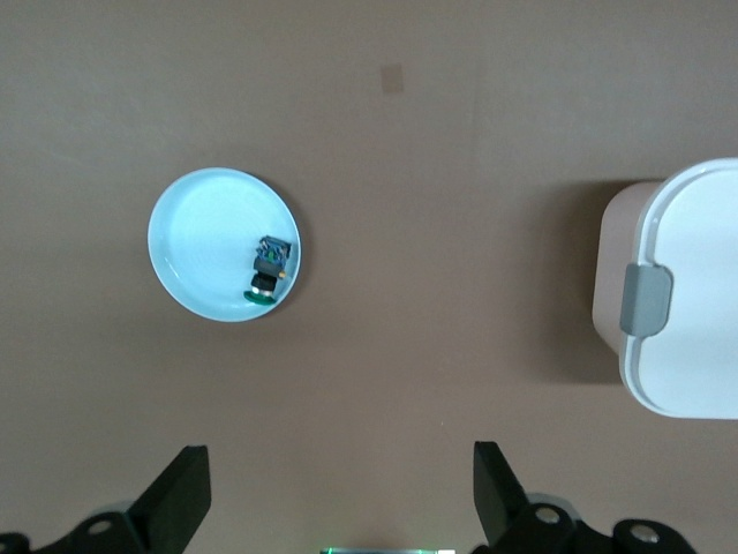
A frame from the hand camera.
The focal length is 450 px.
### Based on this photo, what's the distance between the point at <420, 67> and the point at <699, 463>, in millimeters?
~617 millimeters

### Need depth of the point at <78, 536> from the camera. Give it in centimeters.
Its depth is about 10.0 centimeters.

